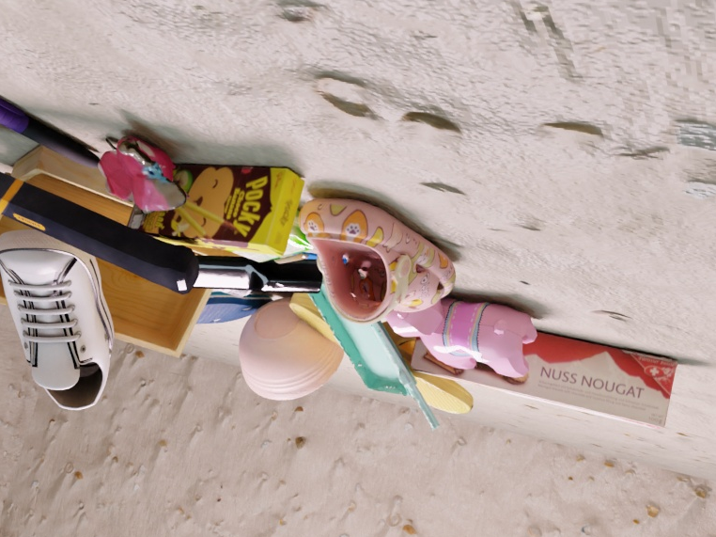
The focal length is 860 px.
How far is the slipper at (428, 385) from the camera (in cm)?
108.1
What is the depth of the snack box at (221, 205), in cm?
66.7
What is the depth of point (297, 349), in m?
1.120
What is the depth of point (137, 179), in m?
0.636
